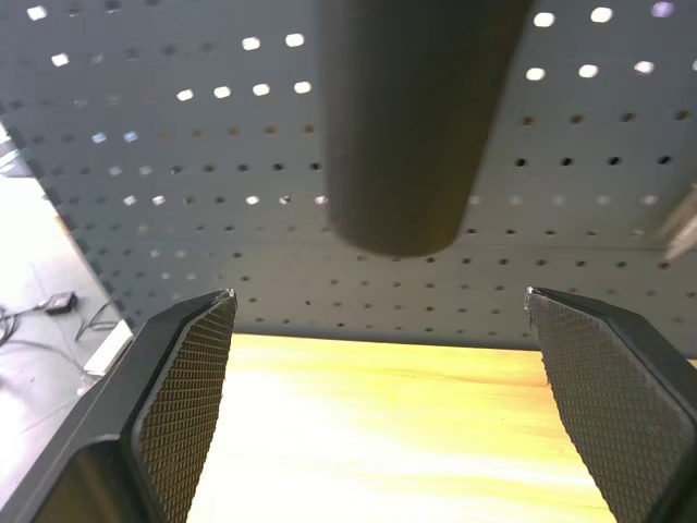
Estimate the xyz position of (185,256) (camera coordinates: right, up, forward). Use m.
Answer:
(-0.120, 0.005, 0.316)

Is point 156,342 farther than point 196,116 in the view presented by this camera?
No

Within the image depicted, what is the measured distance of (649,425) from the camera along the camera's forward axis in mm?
64

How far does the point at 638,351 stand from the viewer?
68mm

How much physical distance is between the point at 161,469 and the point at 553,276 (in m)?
0.257

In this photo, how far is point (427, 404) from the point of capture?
0.290m

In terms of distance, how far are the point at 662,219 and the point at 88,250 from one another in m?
0.388

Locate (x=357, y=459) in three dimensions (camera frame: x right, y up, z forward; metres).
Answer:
(0.006, -0.122, 0.266)

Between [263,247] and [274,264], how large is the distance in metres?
0.016

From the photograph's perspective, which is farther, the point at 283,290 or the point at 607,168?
the point at 283,290

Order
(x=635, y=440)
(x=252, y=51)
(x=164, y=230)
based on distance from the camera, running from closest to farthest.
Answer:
(x=635, y=440) < (x=252, y=51) < (x=164, y=230)

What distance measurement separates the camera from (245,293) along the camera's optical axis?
1.082ft

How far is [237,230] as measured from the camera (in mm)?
287

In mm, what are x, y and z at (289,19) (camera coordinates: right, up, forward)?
(-26, 109, 190)

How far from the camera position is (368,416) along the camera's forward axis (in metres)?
0.288

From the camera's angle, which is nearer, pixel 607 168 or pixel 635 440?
pixel 635 440

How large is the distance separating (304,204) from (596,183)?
0.523 ft

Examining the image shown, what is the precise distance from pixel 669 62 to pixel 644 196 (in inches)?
2.69

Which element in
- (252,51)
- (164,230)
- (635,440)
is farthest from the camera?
(164,230)

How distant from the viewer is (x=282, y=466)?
26.7 centimetres

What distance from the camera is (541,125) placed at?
0.667 ft

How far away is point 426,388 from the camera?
11.82 inches
